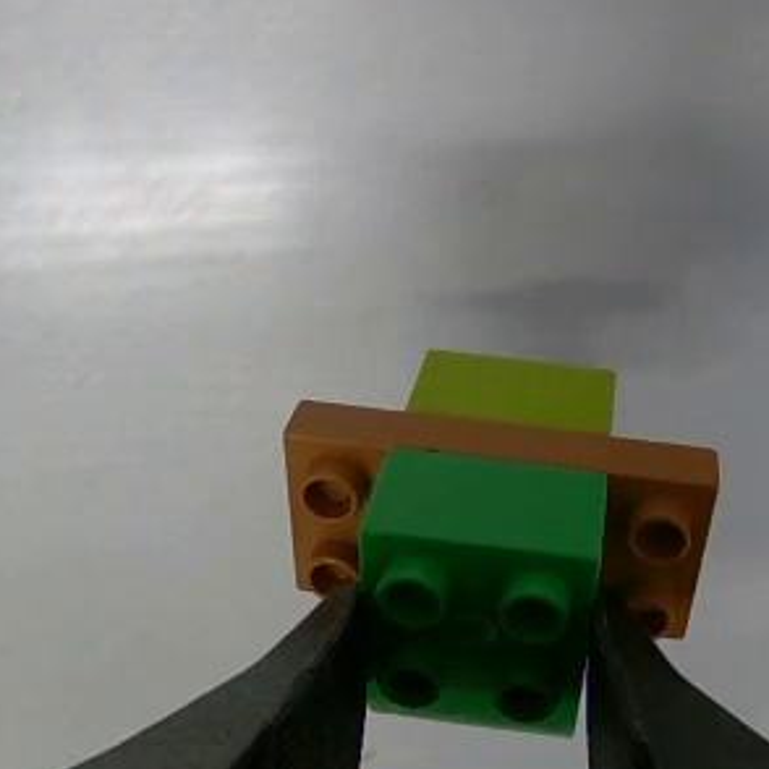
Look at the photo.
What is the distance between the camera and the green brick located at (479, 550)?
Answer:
5.1 inches or so.
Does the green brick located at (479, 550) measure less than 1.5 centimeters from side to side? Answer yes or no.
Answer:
no
